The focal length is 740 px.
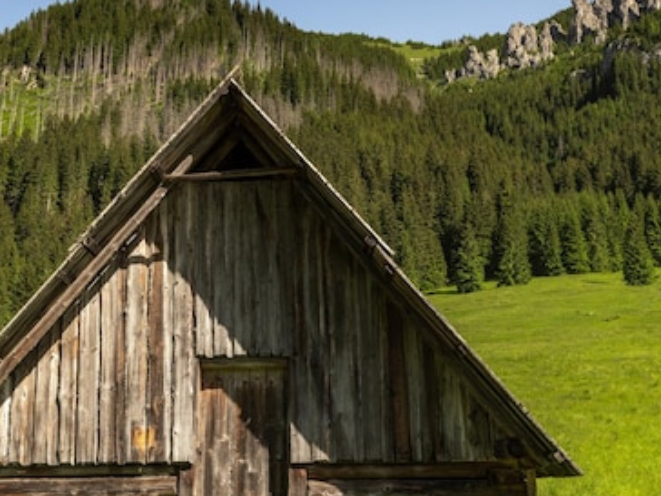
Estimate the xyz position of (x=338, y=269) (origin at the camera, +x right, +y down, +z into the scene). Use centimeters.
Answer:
(12, 34, 1136)

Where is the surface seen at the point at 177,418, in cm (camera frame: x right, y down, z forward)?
(-233, 259, 1116)

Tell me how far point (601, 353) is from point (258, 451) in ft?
126

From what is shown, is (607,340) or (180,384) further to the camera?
(607,340)

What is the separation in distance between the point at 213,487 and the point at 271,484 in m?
0.90

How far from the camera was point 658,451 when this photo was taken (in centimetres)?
2426

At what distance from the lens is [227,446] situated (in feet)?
37.7

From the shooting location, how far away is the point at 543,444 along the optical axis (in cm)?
1026

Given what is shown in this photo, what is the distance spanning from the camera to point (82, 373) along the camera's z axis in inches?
445

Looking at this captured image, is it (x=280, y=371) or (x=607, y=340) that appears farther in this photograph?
(x=607, y=340)

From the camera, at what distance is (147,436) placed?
36.5 ft

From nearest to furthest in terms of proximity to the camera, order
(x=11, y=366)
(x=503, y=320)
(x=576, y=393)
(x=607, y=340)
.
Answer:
(x=11, y=366)
(x=576, y=393)
(x=607, y=340)
(x=503, y=320)

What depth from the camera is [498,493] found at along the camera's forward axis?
1094 cm

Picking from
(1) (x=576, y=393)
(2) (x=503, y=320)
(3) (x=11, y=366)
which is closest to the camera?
(3) (x=11, y=366)

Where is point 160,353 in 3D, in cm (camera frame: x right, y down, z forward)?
(-262, 163, 1134)

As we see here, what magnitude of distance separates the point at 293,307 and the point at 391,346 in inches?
62.8

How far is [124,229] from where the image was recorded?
446 inches

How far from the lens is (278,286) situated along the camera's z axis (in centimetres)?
1143

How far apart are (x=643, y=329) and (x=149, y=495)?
5027 cm

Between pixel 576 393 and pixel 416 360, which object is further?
pixel 576 393

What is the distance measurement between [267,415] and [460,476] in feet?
9.93

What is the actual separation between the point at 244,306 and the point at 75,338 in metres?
2.68

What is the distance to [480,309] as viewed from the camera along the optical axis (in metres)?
78.4
